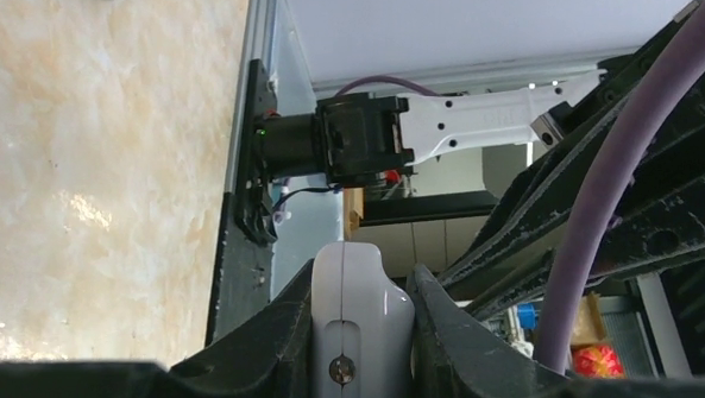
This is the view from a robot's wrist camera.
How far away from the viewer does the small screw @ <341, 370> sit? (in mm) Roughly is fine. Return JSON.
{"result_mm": 94}
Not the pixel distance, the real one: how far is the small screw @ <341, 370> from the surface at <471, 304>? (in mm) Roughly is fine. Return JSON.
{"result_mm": 94}
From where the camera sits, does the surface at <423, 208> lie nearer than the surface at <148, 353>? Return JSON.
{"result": false}
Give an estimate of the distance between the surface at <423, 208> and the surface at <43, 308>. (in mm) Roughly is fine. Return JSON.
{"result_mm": 4152}
